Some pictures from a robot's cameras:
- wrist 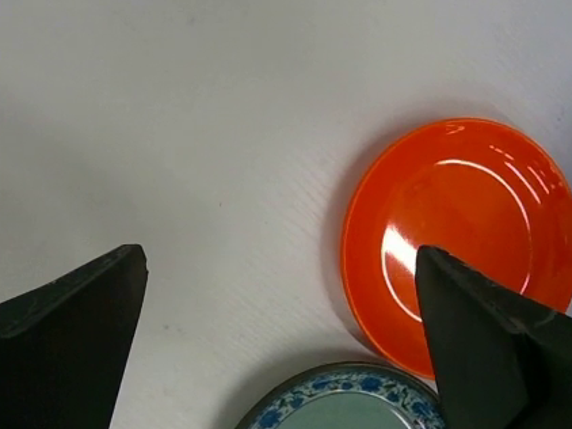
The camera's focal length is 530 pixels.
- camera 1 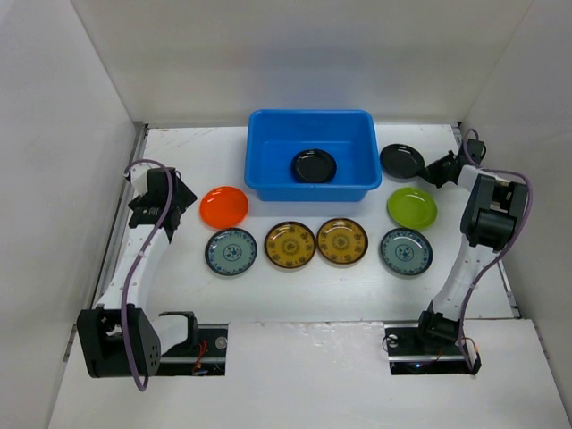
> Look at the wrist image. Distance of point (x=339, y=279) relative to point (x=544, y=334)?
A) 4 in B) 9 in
B)
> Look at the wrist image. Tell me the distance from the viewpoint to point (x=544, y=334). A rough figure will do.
3 in
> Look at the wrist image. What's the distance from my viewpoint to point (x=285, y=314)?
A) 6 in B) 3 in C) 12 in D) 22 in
C)
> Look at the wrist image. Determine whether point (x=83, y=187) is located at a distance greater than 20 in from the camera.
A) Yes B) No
B)
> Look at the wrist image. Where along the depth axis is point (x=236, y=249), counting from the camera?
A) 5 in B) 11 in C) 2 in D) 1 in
B)
